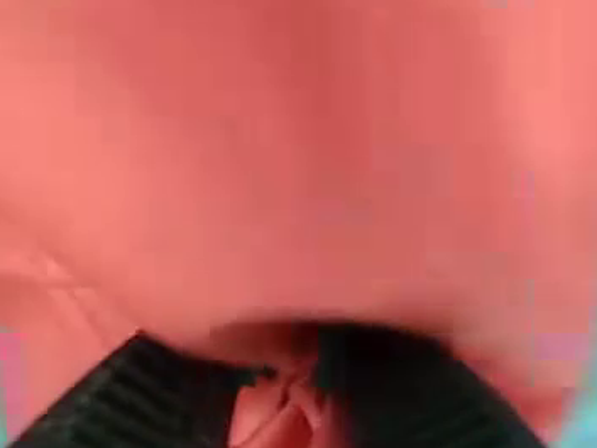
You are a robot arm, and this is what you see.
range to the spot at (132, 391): 10 cm
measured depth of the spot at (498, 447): 9 cm
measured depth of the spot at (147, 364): 11 cm
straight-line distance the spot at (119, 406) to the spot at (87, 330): 4 cm
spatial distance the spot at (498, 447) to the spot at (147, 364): 5 cm
